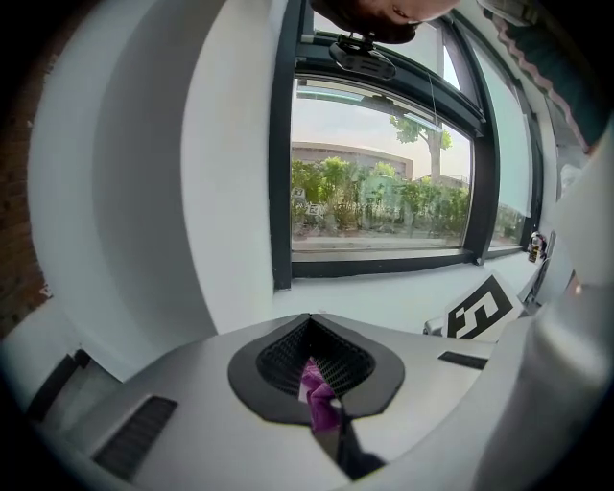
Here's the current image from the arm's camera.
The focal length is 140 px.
Question: What's the distance to the point at [381, 275] from the camera position? Answer in inches. No need to be exact. Answer in JSON.
Answer: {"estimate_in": 17}

Question: What distance is there between the point at [291, 145] and the point at [267, 292]? Answer in inches. No need to be exact. Answer in JSON.
Answer: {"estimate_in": 12}

Question: Does the point at [369, 128] or the point at [291, 145] sit farther from the camera? Answer in JSON.
Answer: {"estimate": "point at [369, 128]"}

Question: Depth reading at the point at [308, 196]? Answer in inches. No need to be exact. Answer in JSON.
Answer: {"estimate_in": 17}

Question: Is the gap between the camera and the point at [267, 292] smaller than 17 inches? Answer in JSON.
Answer: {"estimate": true}

Question: Give me the range from the camera to the point at [309, 244]. Answer in inches. No need to be exact. Answer in JSON.
Answer: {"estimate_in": 19}

Question: So how far is the point at [308, 196] from the point at [369, 128]? Answer in inches. No need to be exact. Answer in JSON.
Answer: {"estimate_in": 12}

Question: Tell me the distance from the viewpoint to the point at [331, 141]. Answer in inches. No need to be exact. Answer in JSON.
Answer: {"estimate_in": 15}

